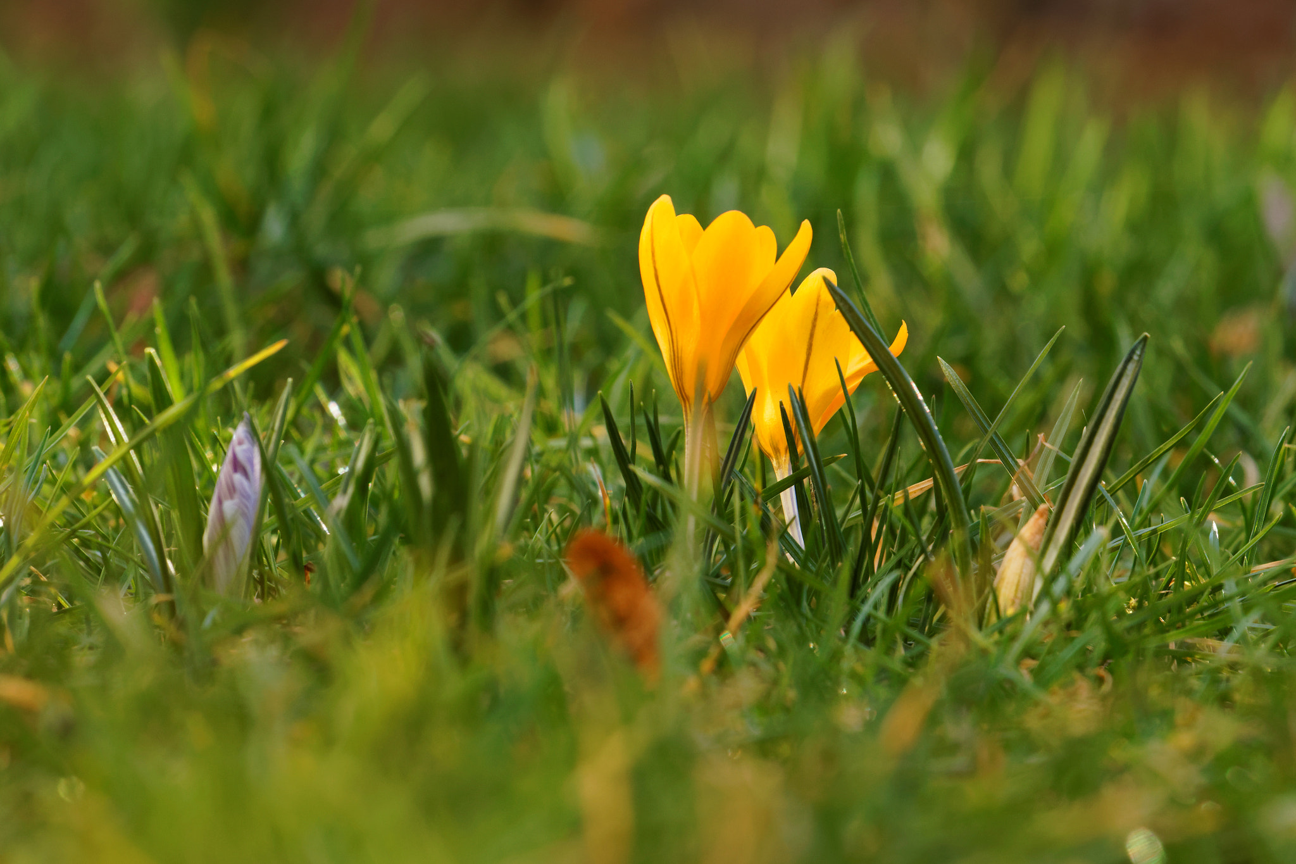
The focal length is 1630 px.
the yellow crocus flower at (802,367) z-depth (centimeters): 27.4
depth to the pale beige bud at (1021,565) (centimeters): 26.5
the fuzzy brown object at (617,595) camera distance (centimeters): 23.8
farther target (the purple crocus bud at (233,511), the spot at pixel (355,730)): purple crocus bud at (233,511)
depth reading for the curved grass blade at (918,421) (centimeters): 26.2
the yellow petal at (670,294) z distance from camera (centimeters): 26.2
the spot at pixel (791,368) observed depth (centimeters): 27.4
